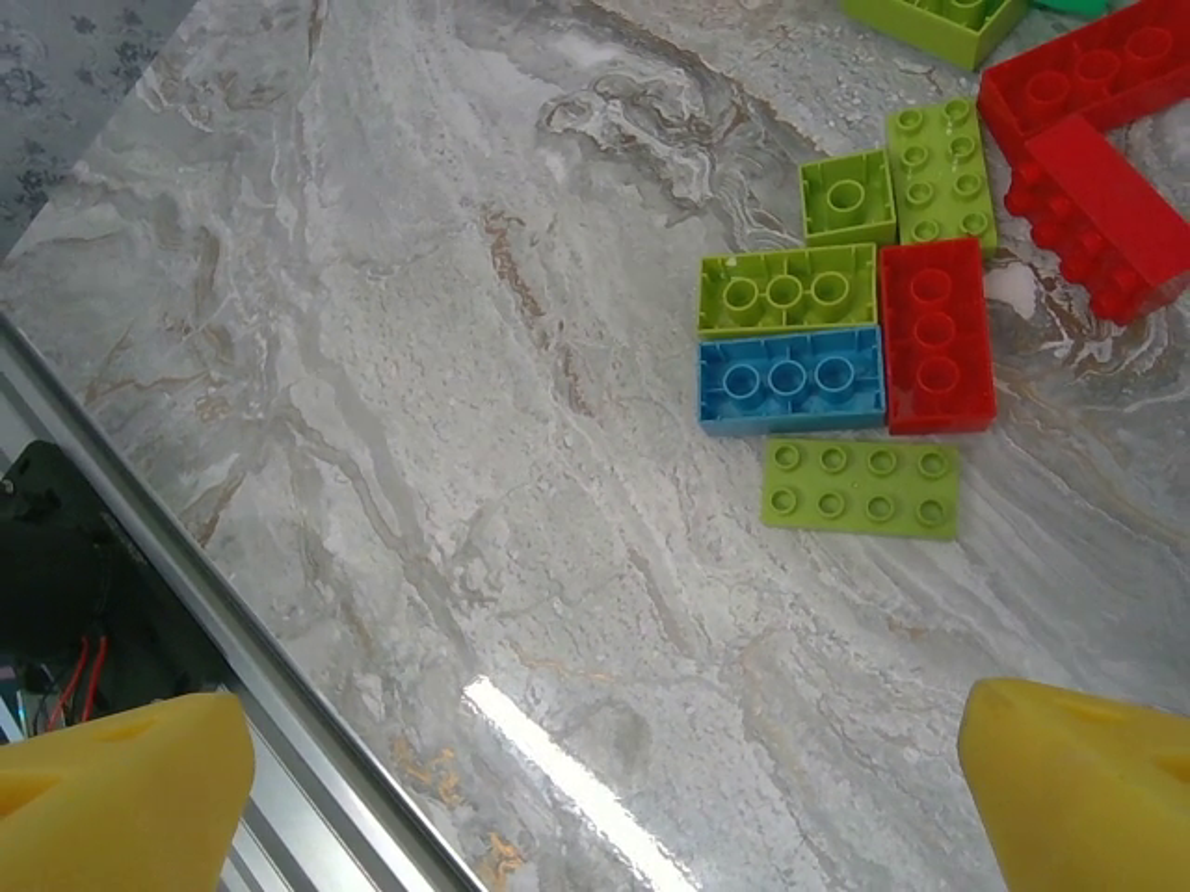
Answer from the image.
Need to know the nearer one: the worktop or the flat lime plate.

Should be the flat lime plate.

